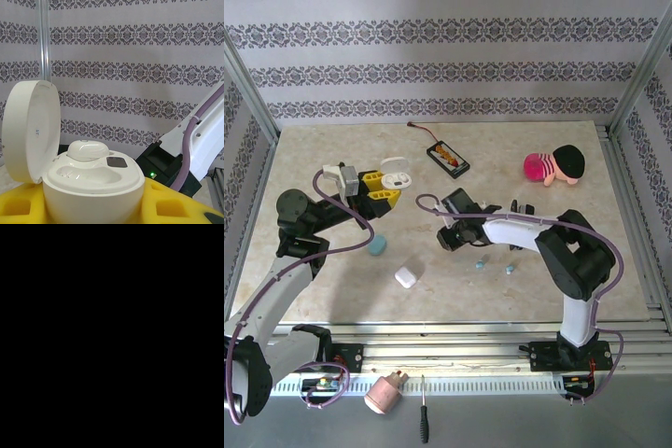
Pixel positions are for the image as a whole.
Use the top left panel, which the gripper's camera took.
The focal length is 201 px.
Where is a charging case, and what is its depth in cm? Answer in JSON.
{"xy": [95, 197], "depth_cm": 6.1}
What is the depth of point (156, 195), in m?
0.072
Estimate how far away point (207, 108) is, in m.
0.274
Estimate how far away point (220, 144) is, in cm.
26.5
